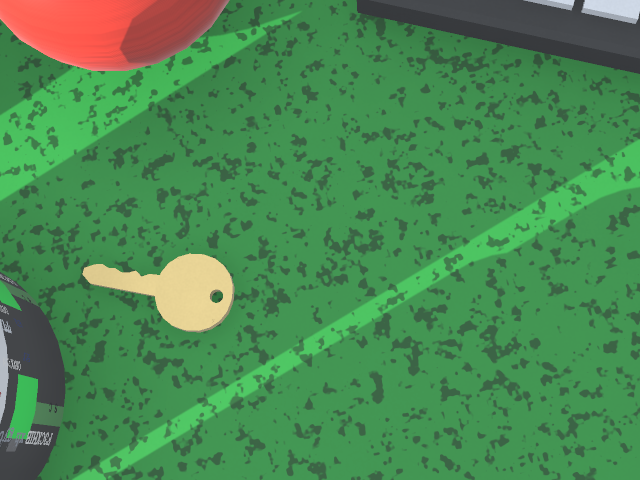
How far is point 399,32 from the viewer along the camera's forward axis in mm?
301

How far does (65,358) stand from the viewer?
0.284 meters

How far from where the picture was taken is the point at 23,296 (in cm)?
27.2

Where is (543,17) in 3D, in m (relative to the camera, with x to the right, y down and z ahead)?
(0.066, -0.066, 0.284)

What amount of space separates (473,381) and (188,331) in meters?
0.084

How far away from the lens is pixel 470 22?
0.944 feet

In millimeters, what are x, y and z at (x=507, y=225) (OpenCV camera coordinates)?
(56, -4, 285)

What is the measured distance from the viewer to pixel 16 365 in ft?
0.786

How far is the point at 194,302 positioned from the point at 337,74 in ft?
0.275

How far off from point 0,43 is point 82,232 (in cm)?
7.0

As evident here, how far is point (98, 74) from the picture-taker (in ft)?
0.998

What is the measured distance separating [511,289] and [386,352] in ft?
0.135

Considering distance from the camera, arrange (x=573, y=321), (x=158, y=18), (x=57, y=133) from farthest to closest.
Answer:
(x=57, y=133) > (x=573, y=321) > (x=158, y=18)

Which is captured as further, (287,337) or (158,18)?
(287,337)

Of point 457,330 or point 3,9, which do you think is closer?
point 3,9

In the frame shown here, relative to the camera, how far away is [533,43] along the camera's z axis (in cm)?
29.0

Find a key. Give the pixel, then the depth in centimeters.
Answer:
(177, 289), 28.3 centimeters

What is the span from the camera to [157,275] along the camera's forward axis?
0.934ft
